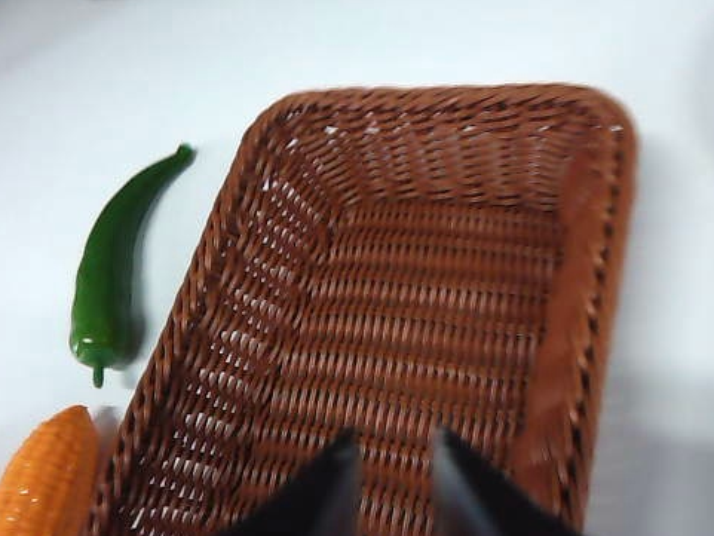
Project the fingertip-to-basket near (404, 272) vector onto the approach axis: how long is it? 24.2 centimetres
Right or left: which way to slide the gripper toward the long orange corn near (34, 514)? left
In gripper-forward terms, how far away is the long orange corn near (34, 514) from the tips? 14.3 centimetres
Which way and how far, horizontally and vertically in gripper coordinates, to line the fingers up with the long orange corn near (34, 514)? left by 16.2 centimetres and down by 11.9 centimetres
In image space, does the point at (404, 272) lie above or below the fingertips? above
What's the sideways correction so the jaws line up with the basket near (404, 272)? right by 0.3 centimetres
